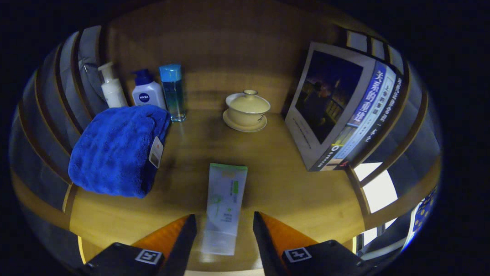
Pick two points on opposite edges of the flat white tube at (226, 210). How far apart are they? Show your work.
Real size: about 5.2 cm
Edge pixels: (206, 208), (240, 212)
Size in the image = sqrt((240 - 206)^2 + (212 - 208)^2) = 34 px
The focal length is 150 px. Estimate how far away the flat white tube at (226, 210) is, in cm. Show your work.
Depth = focal length * real size / size in the image = 150 * 5.2 / 34 = 22.9 cm
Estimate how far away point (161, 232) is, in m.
0.106
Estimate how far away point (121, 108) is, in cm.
27.2
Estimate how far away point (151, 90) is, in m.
0.260
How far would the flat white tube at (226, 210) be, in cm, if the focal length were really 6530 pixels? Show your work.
Depth = focal length * real size / size in the image = 6530 * 5.2 / 34 = 998.7 cm
